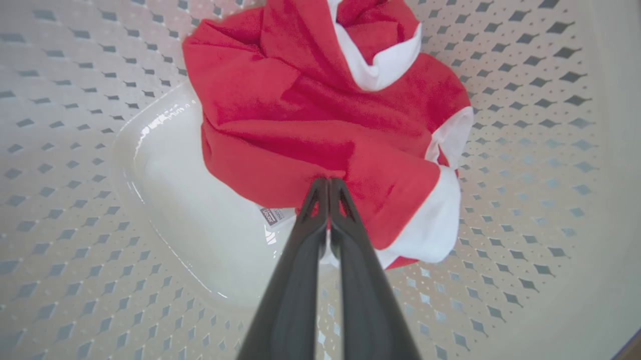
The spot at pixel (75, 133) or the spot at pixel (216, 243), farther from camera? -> The spot at pixel (216, 243) is deeper.
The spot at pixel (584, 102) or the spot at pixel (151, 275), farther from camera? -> The spot at pixel (151, 275) is deeper.
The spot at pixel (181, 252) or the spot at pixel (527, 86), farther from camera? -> The spot at pixel (181, 252) is deeper.
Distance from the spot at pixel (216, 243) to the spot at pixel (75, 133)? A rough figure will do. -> They're about 11cm apart.
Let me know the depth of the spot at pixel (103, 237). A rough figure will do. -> The spot at pixel (103, 237) sits about 13cm away.
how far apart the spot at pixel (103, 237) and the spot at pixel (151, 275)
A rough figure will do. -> Estimated: 4cm.
